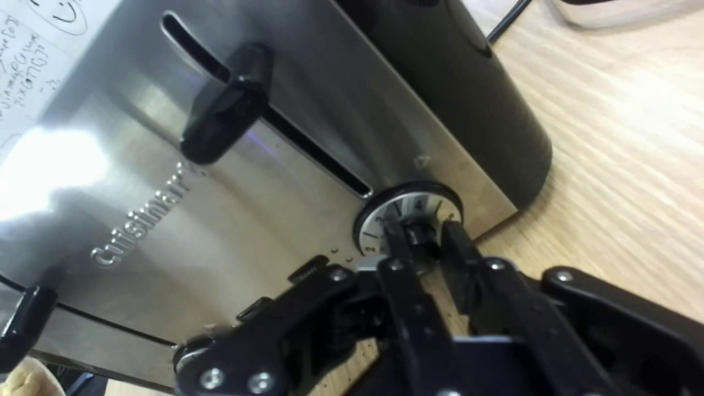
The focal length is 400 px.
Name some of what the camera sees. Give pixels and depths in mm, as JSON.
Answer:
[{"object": "bread toaster", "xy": [242, 219], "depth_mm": 163}]

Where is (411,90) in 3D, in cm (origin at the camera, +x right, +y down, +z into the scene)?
(2.1, -3.8, 13.9)

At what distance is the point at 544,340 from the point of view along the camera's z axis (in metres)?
0.087

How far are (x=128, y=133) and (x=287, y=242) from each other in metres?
0.075

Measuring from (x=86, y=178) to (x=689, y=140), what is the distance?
0.771 feet

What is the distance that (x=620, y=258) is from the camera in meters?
0.163

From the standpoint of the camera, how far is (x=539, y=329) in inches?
3.58

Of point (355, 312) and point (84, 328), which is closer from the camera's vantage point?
point (355, 312)

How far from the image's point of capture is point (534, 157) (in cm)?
17.9

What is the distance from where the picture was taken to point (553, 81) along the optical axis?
23.2cm

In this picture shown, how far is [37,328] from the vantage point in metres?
0.157

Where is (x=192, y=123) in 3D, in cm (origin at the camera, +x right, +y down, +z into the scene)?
(-4.3, -2.1, 10.9)

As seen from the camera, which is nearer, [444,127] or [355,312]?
[355,312]

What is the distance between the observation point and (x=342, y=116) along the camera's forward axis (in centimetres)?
14.0

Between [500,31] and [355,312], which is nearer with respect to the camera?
[355,312]

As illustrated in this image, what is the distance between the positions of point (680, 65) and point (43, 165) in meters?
0.265

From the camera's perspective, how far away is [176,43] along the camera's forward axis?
0.116 metres
